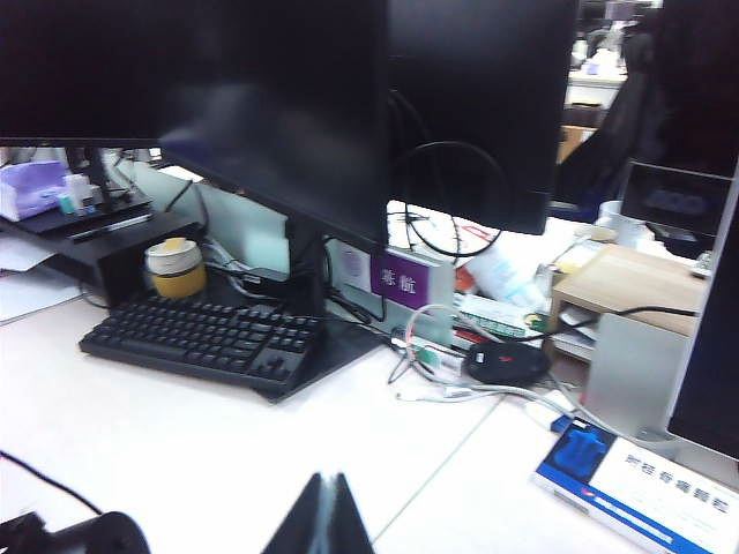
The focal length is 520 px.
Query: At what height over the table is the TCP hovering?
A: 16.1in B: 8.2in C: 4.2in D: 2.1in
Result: A
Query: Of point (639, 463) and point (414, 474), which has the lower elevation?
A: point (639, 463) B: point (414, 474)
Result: B
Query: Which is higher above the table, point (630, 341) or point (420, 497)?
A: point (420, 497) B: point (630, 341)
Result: B
